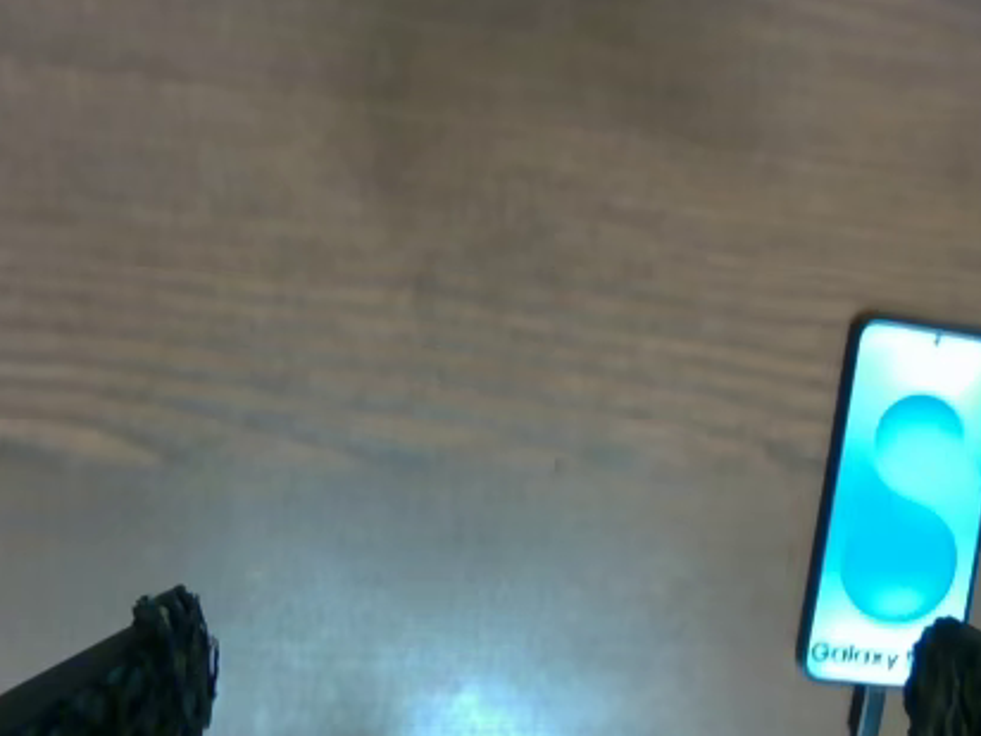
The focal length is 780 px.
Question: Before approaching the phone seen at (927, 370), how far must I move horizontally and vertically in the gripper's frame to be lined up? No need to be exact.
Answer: right 6 inches and down 3 inches

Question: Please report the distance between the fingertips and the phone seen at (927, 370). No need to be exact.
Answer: 11 inches

